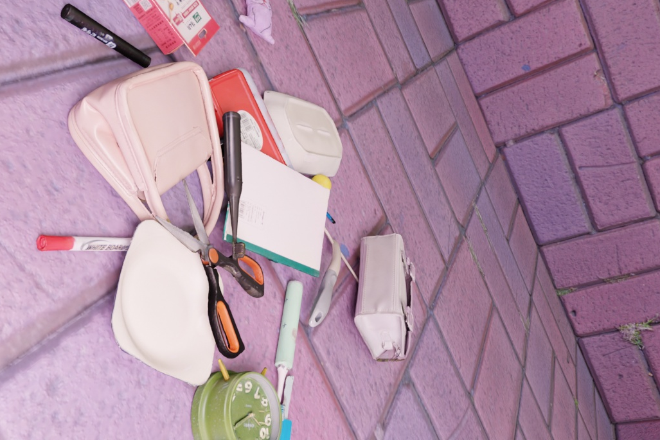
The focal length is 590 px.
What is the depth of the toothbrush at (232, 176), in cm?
78.8
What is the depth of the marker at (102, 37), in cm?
75.7
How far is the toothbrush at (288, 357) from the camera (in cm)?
86.1
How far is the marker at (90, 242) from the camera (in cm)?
64.5
